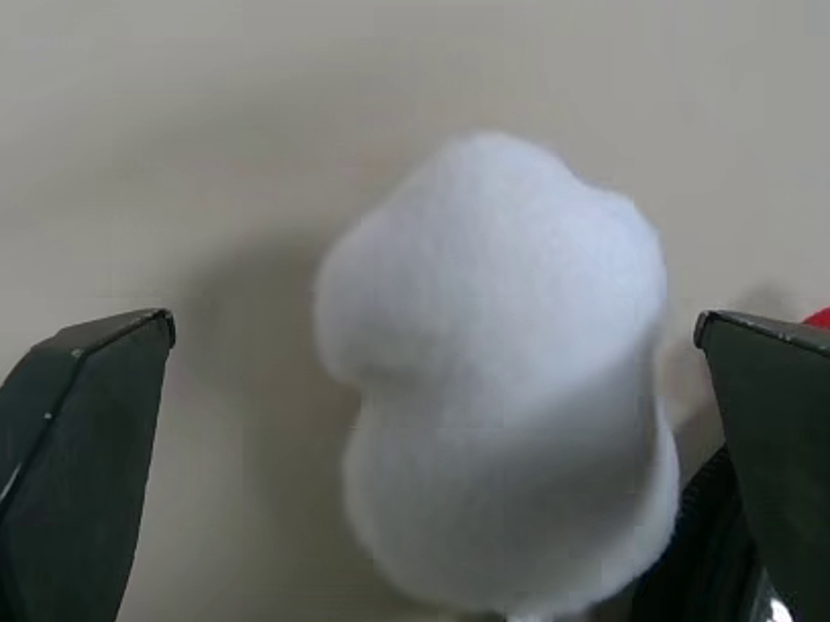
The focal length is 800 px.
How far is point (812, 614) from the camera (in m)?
0.075
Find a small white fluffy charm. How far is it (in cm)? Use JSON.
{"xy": [508, 370], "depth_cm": 8.8}
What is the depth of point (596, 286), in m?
0.090
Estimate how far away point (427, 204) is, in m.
0.094
